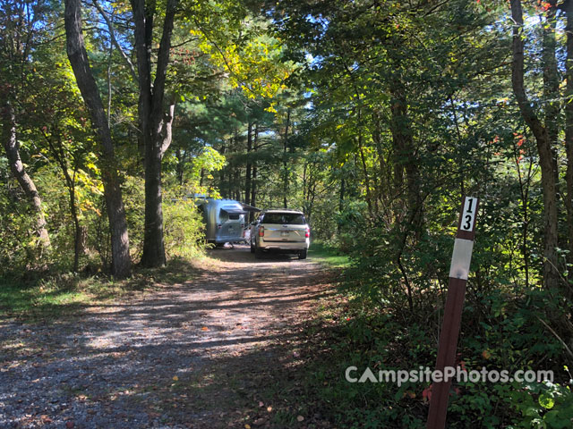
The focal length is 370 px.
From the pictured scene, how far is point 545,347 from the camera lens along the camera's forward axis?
121 inches

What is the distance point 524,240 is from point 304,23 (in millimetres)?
4475

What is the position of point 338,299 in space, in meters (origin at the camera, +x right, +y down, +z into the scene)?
(1.02, 1.66, 7.21)

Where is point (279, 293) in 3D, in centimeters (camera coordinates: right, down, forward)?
(-15, 183, 853)

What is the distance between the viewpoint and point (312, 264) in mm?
13438

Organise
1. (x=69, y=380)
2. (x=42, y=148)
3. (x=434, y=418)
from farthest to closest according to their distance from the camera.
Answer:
(x=42, y=148), (x=69, y=380), (x=434, y=418)

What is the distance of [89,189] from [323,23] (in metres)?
6.38

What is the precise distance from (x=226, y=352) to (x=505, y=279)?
11.2ft

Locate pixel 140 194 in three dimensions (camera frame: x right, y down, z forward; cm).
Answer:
(-421, -58, 1066)

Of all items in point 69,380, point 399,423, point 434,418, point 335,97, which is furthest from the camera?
point 335,97

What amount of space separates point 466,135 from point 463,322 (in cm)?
193

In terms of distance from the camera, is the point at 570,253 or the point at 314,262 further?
the point at 314,262

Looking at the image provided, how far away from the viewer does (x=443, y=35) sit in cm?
457

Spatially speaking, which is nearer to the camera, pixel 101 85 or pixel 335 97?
pixel 335 97

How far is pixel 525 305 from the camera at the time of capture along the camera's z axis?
329 cm

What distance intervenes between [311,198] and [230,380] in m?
32.7

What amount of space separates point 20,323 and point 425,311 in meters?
5.96

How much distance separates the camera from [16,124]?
7.56 m

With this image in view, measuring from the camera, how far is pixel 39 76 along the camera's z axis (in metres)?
7.56

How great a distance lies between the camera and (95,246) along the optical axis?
9.06m

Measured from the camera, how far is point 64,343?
16.3 feet

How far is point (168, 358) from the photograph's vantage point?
15.2 ft

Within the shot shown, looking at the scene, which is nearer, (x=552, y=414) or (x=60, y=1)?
(x=552, y=414)
